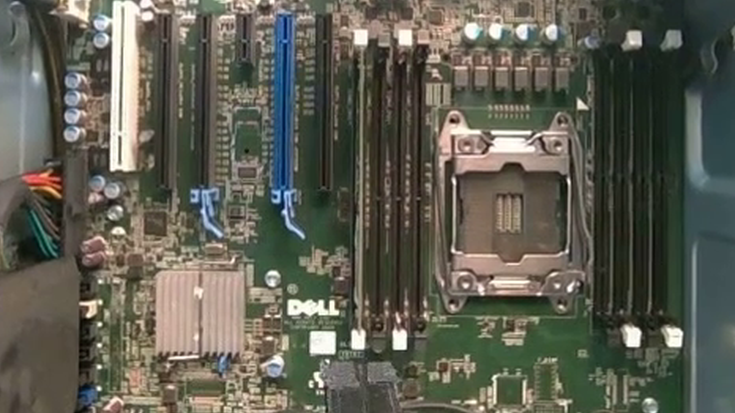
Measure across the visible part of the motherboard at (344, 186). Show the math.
True size ≈ 30.6 cm
Edge pixels: (91, 188), (679, 184)
Apparent size = √((679 − 91)² + (188 − 184)²) = 588 px
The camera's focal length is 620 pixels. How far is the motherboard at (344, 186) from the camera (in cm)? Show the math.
Depth = focal length × true size ÷ apparent size = 620 × 30.6 ÷ 588 = 32.3 cm
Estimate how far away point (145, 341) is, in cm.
32.4
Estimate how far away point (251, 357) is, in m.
0.323
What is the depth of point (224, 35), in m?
0.327
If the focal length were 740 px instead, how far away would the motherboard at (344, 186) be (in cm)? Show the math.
Depth = focal length × true size ÷ apparent size = 740 × 30.6 ÷ 588 = 38.5 cm
